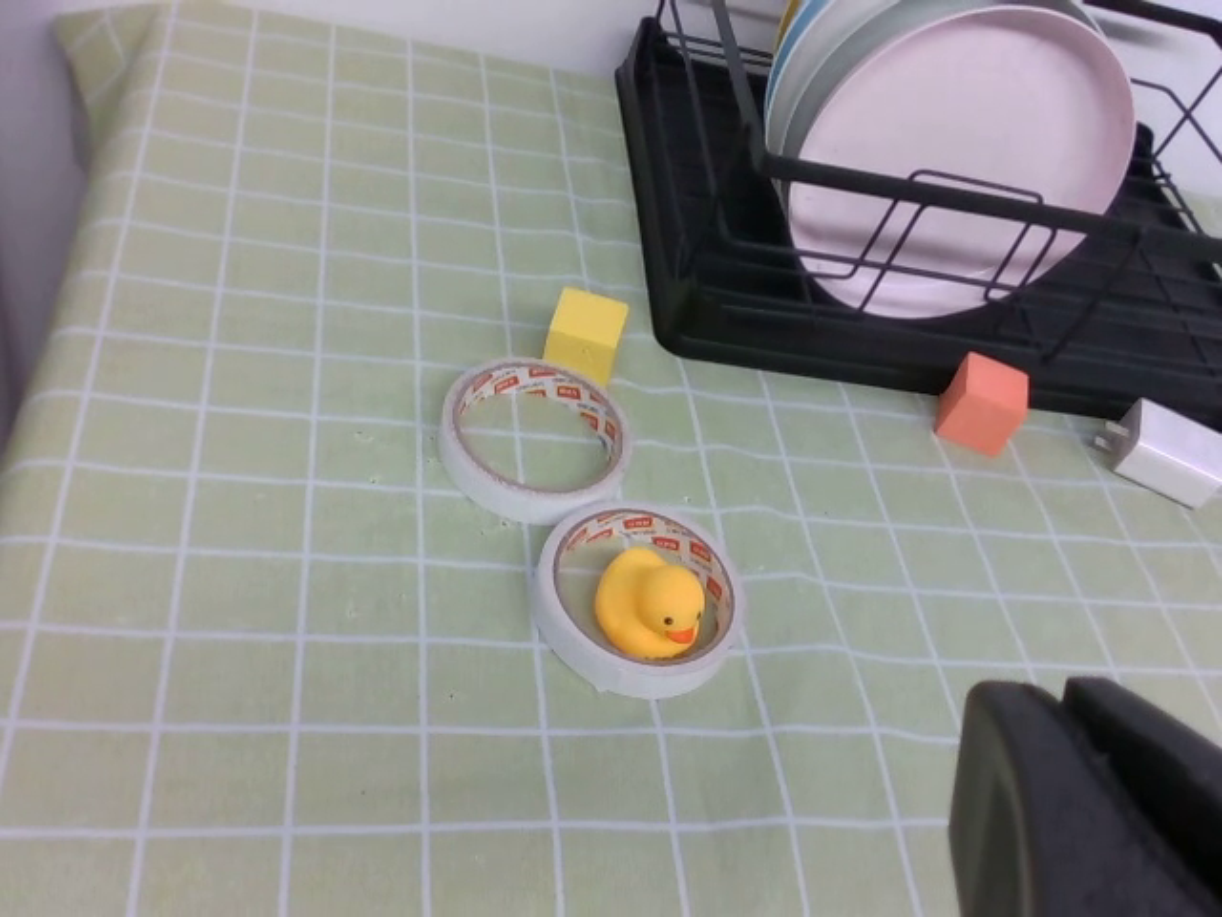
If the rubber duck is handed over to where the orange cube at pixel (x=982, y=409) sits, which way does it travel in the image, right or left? right
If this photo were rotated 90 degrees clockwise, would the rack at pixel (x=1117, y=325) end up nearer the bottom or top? bottom
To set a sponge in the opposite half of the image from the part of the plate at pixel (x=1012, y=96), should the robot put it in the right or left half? left
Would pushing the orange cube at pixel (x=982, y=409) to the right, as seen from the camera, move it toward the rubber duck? no
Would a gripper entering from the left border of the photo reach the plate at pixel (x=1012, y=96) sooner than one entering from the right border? no
